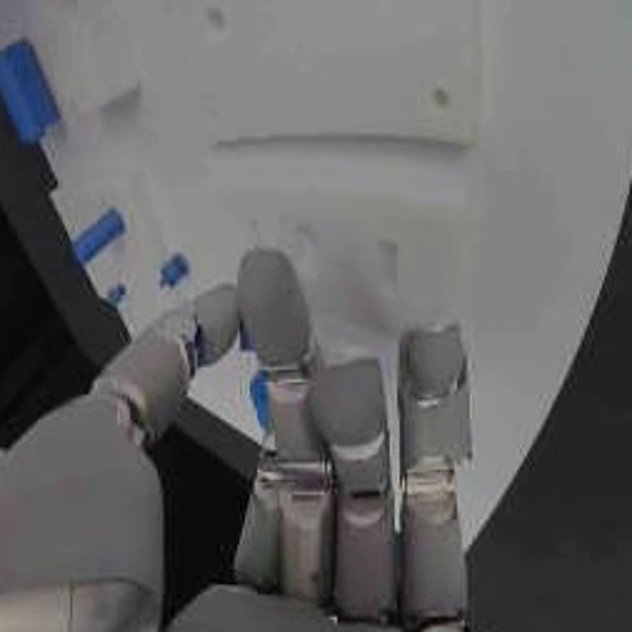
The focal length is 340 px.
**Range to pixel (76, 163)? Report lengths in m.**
The camera is 0.224 m from pixel (76, 163).

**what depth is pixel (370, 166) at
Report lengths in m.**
The depth is 0.125 m.

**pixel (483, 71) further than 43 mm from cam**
yes

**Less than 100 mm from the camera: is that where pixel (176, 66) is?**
no

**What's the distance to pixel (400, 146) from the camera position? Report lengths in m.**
Close to 0.115 m.

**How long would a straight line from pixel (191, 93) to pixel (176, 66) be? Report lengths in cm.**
~1.3 cm

